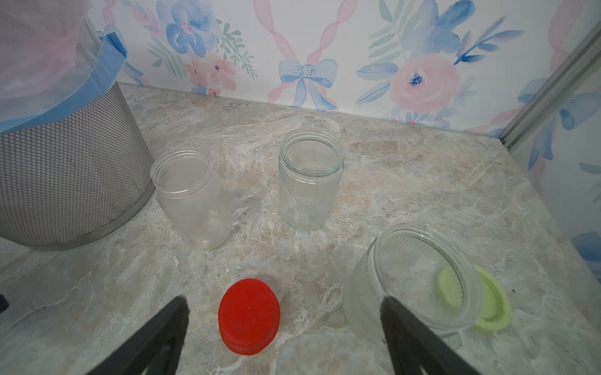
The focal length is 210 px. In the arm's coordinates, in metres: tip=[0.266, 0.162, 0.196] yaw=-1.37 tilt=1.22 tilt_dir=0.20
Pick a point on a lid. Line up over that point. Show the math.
Lid: pixel (249, 320)
Where the gripper would land: (286, 361)
Offset right in the image ≈ -0.042 m
Offset up in the image ≈ 0.030 m
Image right, in the arm's axes = (cos(yaw), sin(yaw)) = (cos(-1.37), sin(-1.37)) = (0.199, -0.980)
Image up, in the arm's axes = (-sin(yaw), cos(yaw)) = (0.980, 0.199)
Move = offset right × image right + offset up × image up = -0.042 × (0.199, -0.980) + 0.030 × (0.980, 0.199) = (0.021, 0.047) m
Goal = tip + move = (0.266, 0.162) + (0.021, 0.047) = (0.287, 0.209) m
Distance to move = √(0.021² + 0.047²) = 0.051 m
Lined up to begin with (within 0.02 m)? 0.051 ≥ 0.02, so no
